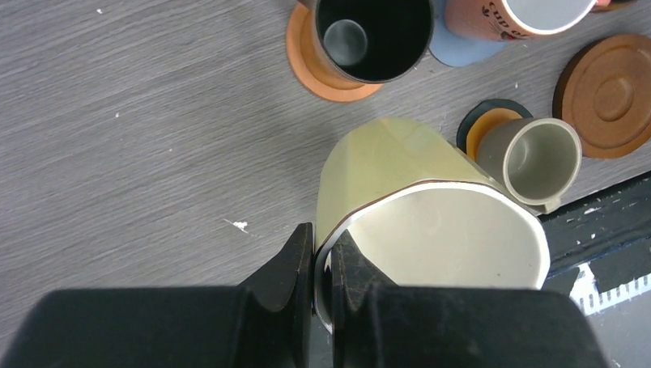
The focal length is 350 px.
Prompt: Is pixel (389, 103) less than 20 cm away from where the picture was taken?
Options: No | Yes
Response: No

Prompt: Which object, pixel (251, 14) or pixel (648, 241), has more distance to the camera?
Options: pixel (251, 14) | pixel (648, 241)
Response: pixel (648, 241)

Prompt: is pixel (346, 111) further away than 50 cm from cam
Options: No | Yes
Response: No

Prompt: What margin of depth does pixel (645, 268) have over pixel (544, 158)?
Options: 7.4 cm | 16.4 cm | 24.5 cm | 11.0 cm
Response: 7.4 cm

Prompt: How far is pixel (525, 351) from me, looking through this camera?
Response: 3.0 cm

